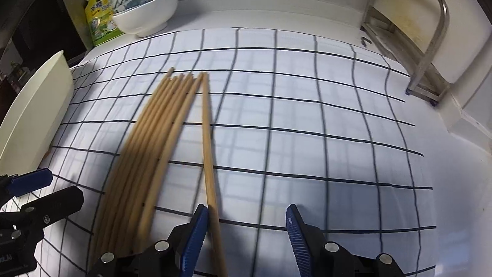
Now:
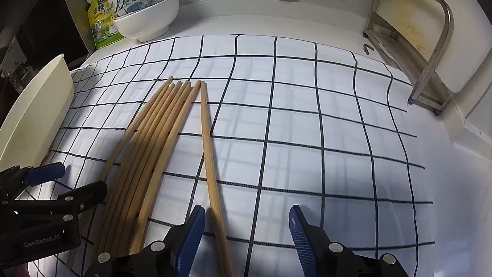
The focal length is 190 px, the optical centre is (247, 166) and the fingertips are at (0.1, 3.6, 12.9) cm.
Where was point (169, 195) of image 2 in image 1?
[176, 184]
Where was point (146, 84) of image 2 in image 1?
[148, 77]
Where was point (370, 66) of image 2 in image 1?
[368, 57]
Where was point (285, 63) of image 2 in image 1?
[285, 55]
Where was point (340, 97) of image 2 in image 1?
[340, 87]
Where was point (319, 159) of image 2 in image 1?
[322, 146]
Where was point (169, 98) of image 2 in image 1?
[172, 90]
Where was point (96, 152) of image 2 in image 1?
[99, 145]
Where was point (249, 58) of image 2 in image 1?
[250, 50]
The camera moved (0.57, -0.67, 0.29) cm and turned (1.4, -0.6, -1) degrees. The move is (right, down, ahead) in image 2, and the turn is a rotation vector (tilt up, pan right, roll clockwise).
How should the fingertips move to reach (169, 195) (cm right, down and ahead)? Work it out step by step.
Match in image 1: (176, 184)
Lens distortion: small
With the camera's turn undone = (176, 184) rotated by (-1.4, 0.6, 1) degrees = (178, 187)
Shift in x = 178 − 169 = 9 px, too small to triangulate
Estimated depth ≈ 13.4 cm
Right of the camera ≈ -5.8 cm
Down from the camera ≈ 2.2 cm
Offset = (right, down, depth) − fingertips = (-5.8, 2.2, 13.4) − (0.1, 3.6, 12.9) = (-5.9, -1.4, 0.5) cm
Is that point where the fingertips would close? no
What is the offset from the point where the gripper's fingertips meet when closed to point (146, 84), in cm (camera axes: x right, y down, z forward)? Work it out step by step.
Match in image 1: (148, 77)
Lens distortion: too large to triangulate
Estimated depth ≈ 19.8 cm
Right of the camera ≈ -12.6 cm
Down from the camera ≈ -10.3 cm
Offset = (right, down, depth) − fingertips = (-12.6, -10.3, 19.8) − (0.1, 3.6, 12.9) = (-12.7, -13.9, 6.9) cm
Is that point where the fingertips would close? no
